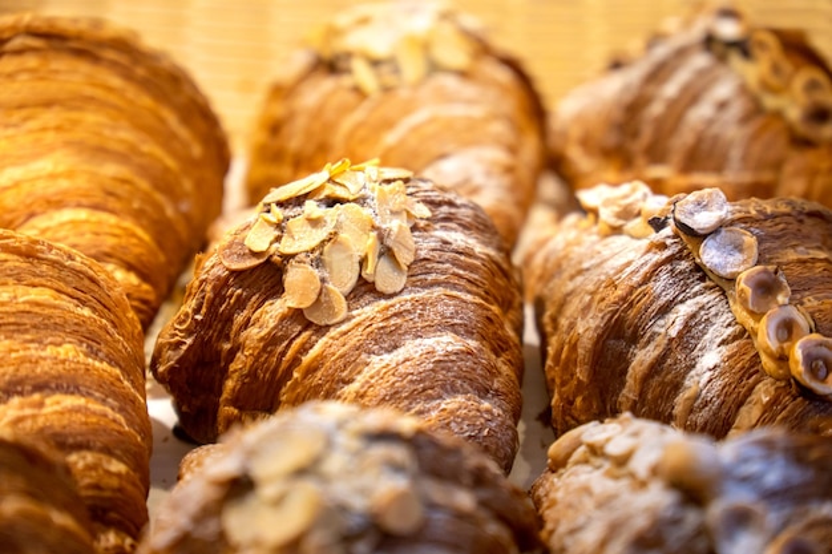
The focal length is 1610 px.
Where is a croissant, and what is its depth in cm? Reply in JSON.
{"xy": [352, 311], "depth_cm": 41.6}
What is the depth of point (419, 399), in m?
0.403
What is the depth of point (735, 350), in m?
0.403
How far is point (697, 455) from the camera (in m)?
0.333
